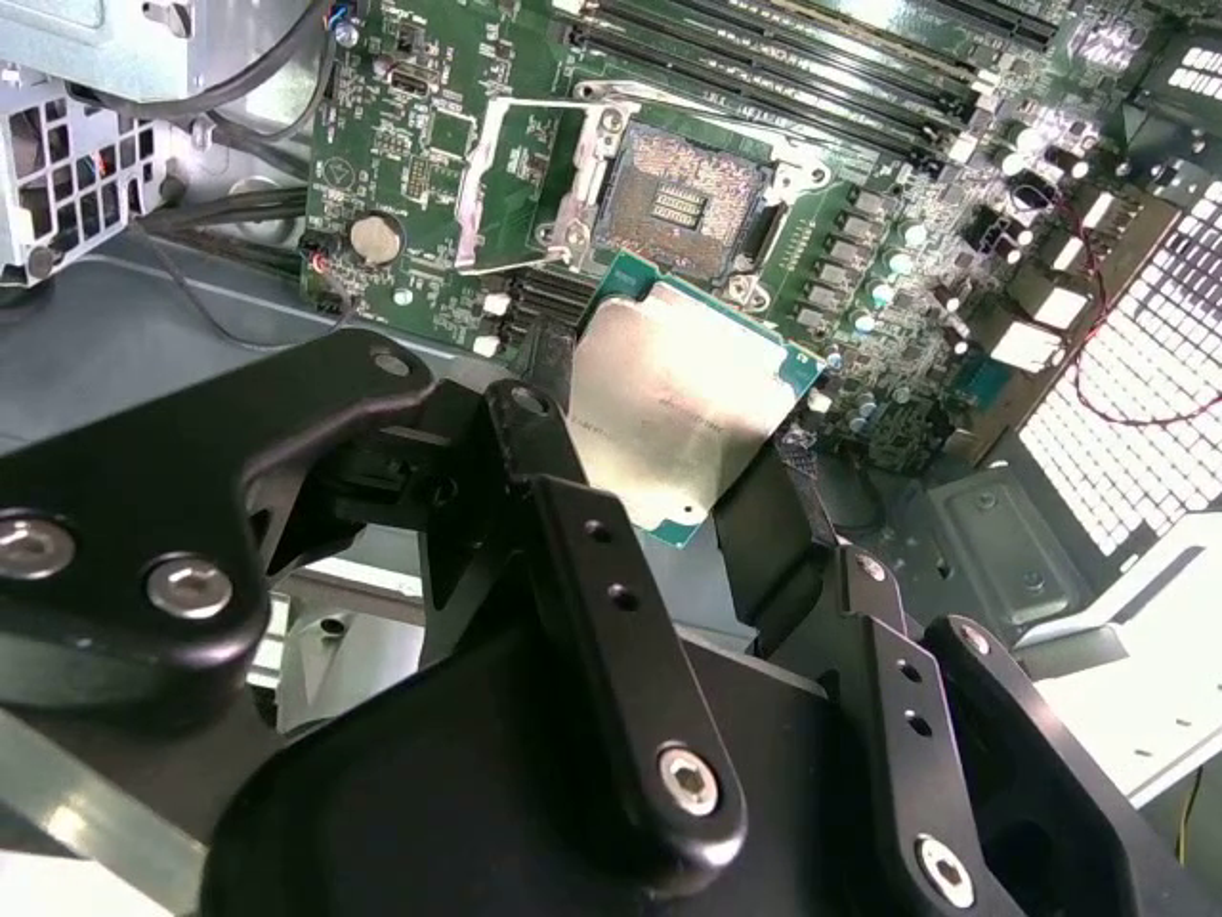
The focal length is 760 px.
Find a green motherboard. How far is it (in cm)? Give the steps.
Pixel: (842, 167)
Endpoints: (306, 235), (1054, 235)
Span in pixels = 1054 - 306 = 748 px
Real span ≈ 30.4 cm
Depth = focal length × real span / span in pixels = 760 × 30.4 / 748 = 30.9 cm
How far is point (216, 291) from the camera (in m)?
0.318
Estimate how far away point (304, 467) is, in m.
0.088
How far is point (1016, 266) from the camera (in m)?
0.310
